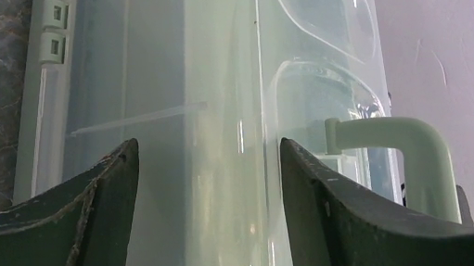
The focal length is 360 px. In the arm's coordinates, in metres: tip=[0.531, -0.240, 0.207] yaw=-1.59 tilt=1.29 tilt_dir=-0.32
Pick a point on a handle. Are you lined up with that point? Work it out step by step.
Handle: pixel (430, 192)
Spot straight below the gripper: (210, 150)
Offset right in the image: about 0.073 m
Offset up in the image: about -0.018 m
Image right, in the arm's axes = (cos(yaw), sin(yaw)) = (cos(-1.59), sin(-1.59)) = (-0.019, -1.000)
Image up, in the arm's axes = (-sin(yaw), cos(yaw)) = (1.000, -0.019)
Move = offset right * image right + offset up * image up = 0.073 * (-0.019, -1.000) + (-0.018) * (1.000, -0.019) = (-0.019, -0.073) m
Goal = tip + move = (0.531, -0.240) + (-0.019, -0.073) = (0.512, -0.313) m
Length of the move = sqrt((-0.019)^2 + (-0.073)^2) = 0.075 m
Lined up (within 0.02 m)? 0.075 >= 0.02, so no
